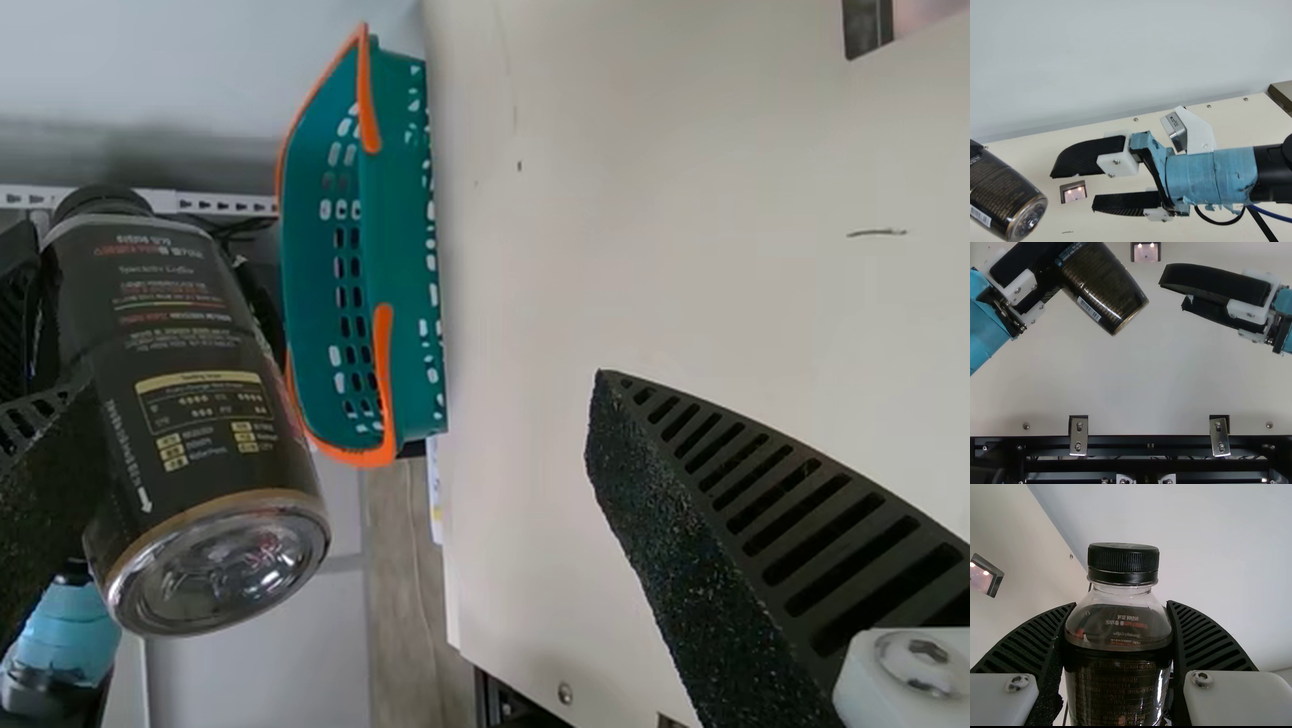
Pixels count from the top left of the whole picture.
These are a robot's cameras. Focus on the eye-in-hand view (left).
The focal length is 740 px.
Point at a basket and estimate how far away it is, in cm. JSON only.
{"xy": [408, 265], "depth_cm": 60.0}
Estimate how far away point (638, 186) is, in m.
0.401
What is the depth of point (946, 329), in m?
0.265
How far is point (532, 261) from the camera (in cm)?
49.9
